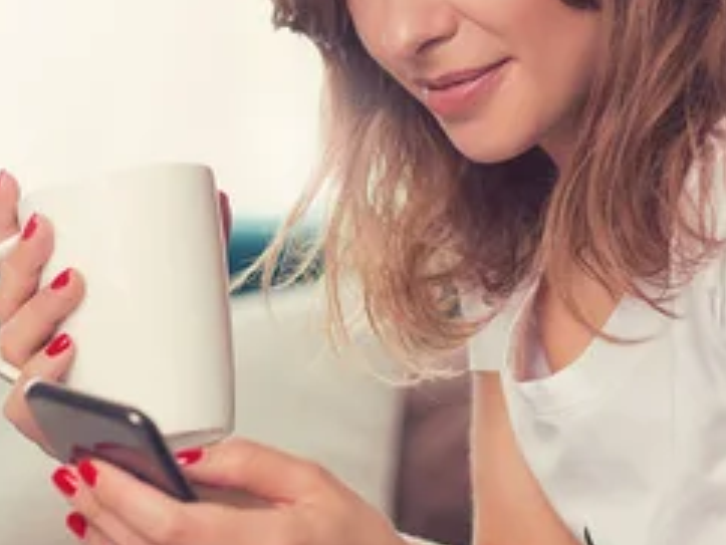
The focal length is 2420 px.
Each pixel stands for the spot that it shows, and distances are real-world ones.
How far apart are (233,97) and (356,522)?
100 inches

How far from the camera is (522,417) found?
1.54m

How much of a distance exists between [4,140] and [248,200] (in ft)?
1.28

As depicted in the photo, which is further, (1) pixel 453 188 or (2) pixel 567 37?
(1) pixel 453 188

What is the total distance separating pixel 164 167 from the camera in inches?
50.0

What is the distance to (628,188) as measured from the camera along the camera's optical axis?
138 cm

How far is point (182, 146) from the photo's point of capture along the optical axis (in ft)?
12.0

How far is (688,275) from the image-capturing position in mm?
1351

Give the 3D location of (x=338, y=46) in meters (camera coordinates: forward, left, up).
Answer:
(1.58, 0.02, 0.15)

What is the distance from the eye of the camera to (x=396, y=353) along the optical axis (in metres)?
1.75

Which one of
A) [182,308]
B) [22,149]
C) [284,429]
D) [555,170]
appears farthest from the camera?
[22,149]

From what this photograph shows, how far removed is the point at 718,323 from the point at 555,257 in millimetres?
138

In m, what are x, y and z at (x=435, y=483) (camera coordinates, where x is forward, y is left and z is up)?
(2.99, -0.09, -0.26)

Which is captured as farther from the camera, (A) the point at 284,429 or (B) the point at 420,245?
(A) the point at 284,429

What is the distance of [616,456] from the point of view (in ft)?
4.77

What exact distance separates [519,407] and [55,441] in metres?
0.40

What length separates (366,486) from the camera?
9.67 feet

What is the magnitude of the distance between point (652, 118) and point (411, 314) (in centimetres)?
39

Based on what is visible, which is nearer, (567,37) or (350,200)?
(567,37)

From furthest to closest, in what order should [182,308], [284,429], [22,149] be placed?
1. [22,149]
2. [284,429]
3. [182,308]

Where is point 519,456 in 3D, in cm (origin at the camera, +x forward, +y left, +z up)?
(165, -11, -12)

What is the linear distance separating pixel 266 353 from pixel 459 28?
5.45ft

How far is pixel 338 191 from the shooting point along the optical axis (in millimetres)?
1715
